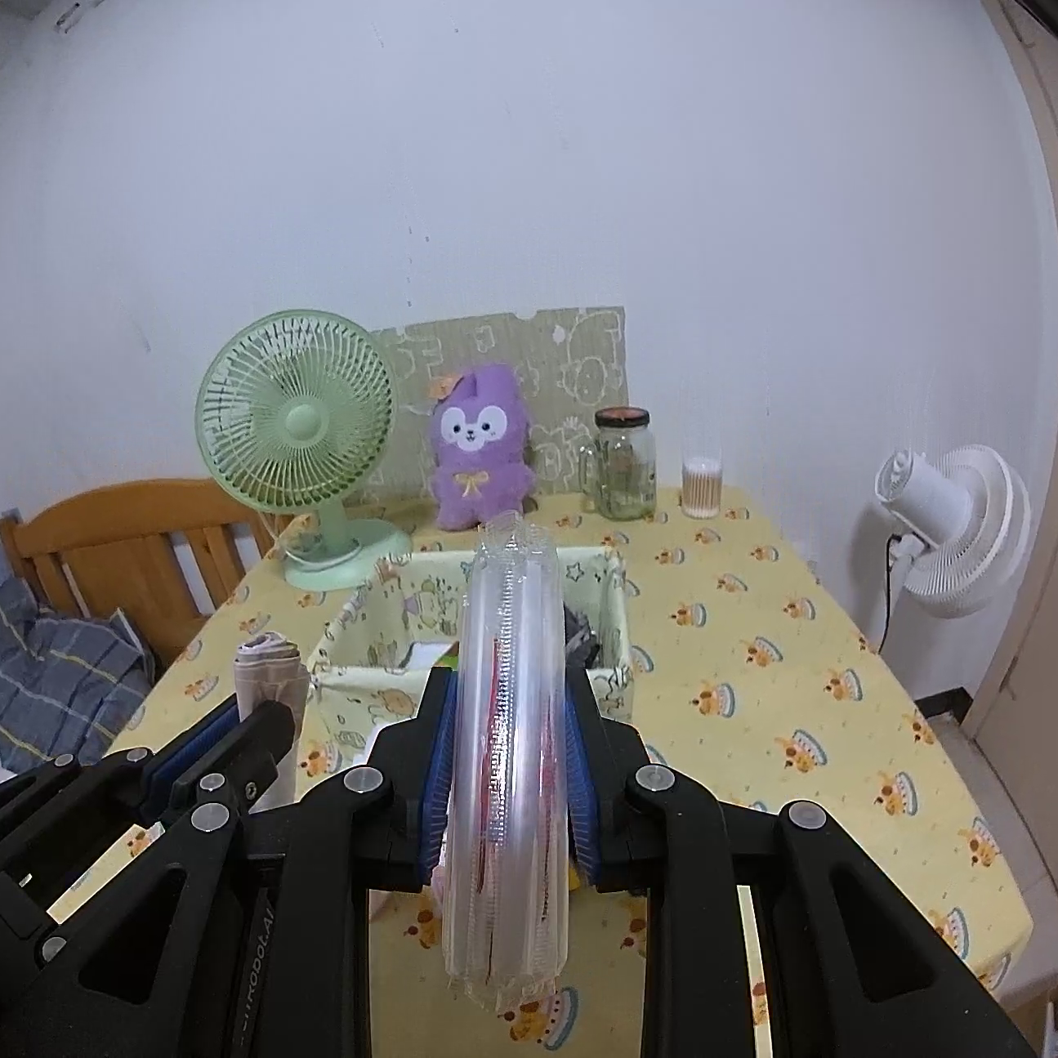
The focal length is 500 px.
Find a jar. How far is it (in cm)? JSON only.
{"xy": [616, 466], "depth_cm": 62.8}
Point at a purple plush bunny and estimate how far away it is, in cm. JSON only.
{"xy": [479, 425], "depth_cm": 64.3}
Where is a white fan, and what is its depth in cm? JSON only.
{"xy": [929, 565], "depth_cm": 57.5}
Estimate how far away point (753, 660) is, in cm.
38.2
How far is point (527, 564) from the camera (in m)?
0.110
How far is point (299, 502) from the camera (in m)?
0.510
